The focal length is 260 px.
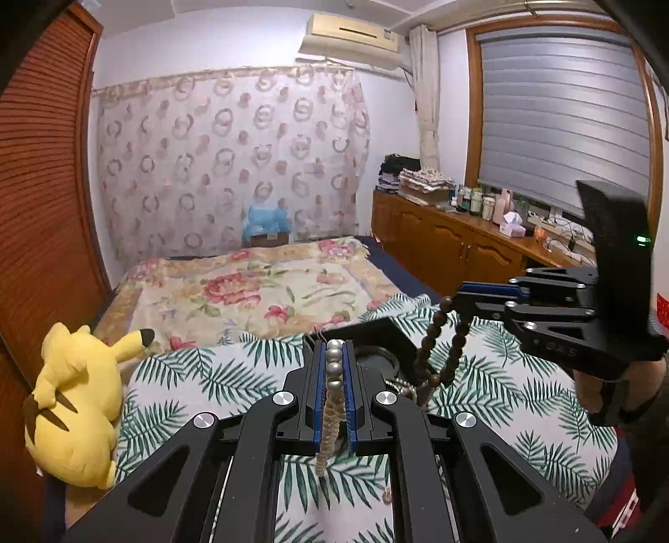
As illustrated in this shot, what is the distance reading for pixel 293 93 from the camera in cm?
161.9

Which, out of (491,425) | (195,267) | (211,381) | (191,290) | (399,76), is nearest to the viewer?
(491,425)

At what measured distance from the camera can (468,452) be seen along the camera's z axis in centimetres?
4.9

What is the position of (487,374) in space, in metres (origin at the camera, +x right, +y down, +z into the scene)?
(0.236, 0.140, 0.330)

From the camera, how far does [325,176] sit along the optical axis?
202.5 cm

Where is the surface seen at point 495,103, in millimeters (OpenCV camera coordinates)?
(1217, -1364, 1291)

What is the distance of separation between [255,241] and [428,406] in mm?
1815

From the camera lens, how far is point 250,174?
1829 mm

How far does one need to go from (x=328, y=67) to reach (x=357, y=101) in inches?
15.96

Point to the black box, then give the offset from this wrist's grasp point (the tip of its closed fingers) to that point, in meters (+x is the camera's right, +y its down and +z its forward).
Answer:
[376,334], offset (0.061, 0.038, 0.234)

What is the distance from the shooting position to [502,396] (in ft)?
0.95

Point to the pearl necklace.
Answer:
(332, 401)

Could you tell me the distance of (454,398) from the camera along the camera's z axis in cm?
29.7

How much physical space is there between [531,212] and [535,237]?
298 mm

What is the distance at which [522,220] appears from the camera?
1188 mm

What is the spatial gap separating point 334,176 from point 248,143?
77.5 cm

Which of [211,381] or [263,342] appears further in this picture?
[263,342]

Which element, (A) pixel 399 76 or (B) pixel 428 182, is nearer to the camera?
(B) pixel 428 182

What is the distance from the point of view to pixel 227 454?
6.0cm
